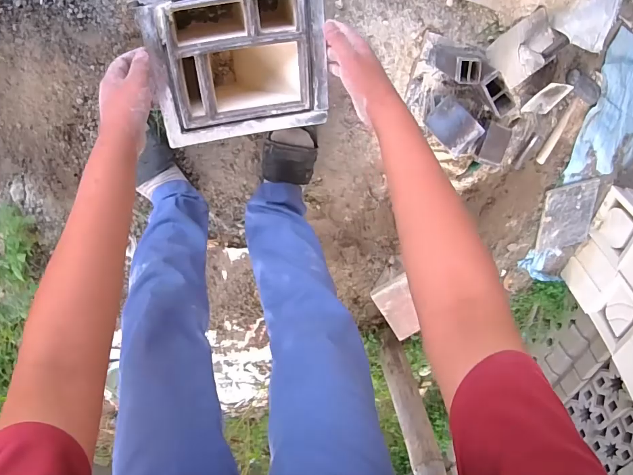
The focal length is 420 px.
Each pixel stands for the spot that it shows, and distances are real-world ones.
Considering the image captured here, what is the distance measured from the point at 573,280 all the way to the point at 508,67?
0.935m

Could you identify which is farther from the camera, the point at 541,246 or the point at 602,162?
the point at 541,246

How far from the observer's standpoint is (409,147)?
1.433 ft

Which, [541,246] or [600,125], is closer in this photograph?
[600,125]

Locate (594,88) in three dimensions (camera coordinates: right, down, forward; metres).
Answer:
(0.753, -0.377, 0.863)

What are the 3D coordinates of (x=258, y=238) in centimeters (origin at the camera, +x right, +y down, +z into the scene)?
(-11.4, 0.1, 82.0)

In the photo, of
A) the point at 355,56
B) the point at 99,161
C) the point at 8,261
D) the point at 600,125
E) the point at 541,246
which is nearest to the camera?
the point at 99,161

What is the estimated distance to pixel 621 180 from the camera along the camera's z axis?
1.182 meters

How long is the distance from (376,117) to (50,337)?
405 mm

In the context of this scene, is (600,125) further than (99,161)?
Yes

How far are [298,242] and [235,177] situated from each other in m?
0.245

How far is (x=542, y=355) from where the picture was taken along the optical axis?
1533 mm

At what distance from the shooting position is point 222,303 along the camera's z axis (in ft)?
3.671

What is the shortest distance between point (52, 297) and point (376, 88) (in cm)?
40.0

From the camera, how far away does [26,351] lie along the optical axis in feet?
0.855

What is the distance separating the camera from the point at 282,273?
2.306ft

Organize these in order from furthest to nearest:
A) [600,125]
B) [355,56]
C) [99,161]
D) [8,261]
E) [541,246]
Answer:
[541,246]
[600,125]
[8,261]
[355,56]
[99,161]

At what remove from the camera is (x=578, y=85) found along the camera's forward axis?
2.797ft

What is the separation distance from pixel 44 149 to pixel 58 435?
0.703 m

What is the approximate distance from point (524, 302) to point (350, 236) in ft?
2.952

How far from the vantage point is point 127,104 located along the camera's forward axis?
1.328ft

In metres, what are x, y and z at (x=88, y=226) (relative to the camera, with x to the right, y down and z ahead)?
(-0.202, -0.011, 0.333)

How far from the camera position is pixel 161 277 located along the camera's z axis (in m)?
0.583
